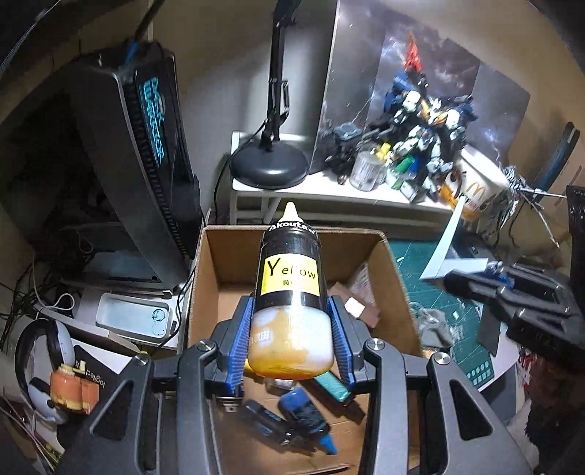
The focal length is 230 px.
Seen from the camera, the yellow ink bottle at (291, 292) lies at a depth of 10.3 centimetres.
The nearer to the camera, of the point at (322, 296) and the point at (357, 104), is the point at (322, 296).
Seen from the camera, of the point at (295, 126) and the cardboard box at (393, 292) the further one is the point at (295, 126).
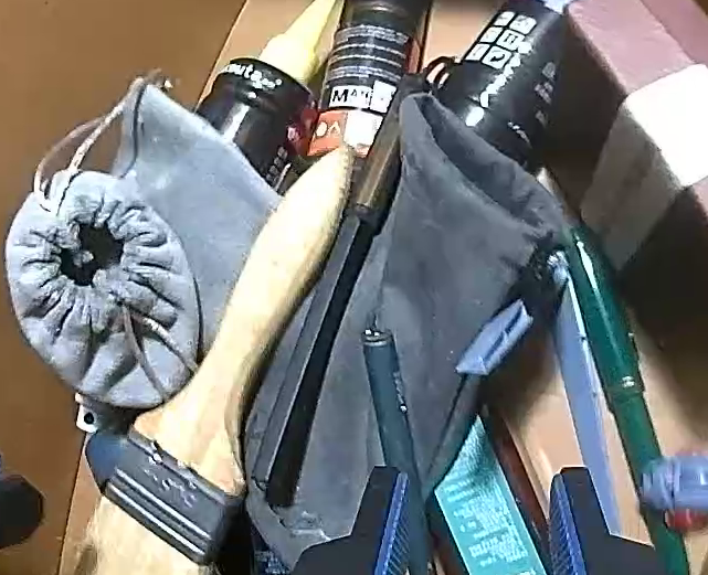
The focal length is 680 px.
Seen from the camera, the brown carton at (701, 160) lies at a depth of 14.4 centimetres.
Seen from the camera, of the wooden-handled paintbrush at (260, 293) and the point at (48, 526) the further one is the point at (48, 526).
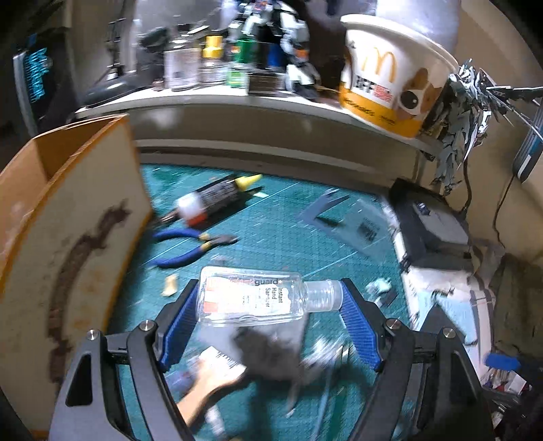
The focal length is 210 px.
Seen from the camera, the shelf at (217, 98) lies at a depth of 24.4 centimetres.
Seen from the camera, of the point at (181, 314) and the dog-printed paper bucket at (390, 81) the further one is the dog-printed paper bucket at (390, 81).
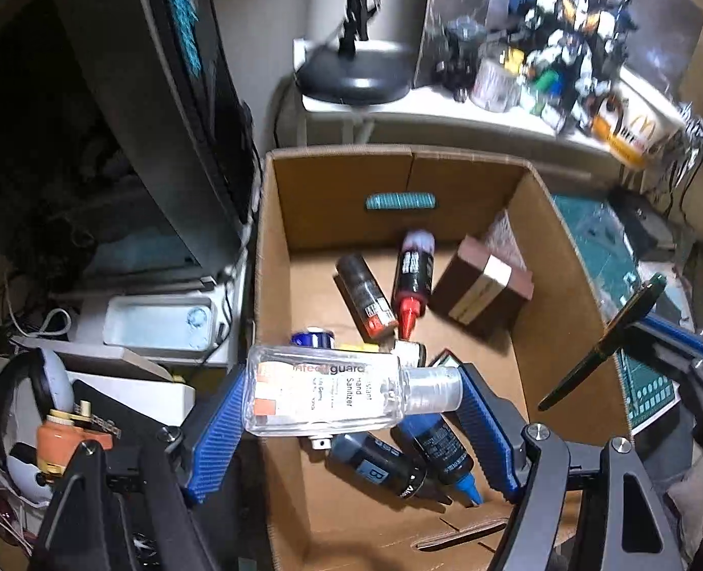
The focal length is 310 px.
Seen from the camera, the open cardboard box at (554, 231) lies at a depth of 25.9 centimetres.
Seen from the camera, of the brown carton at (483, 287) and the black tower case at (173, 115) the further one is the brown carton.
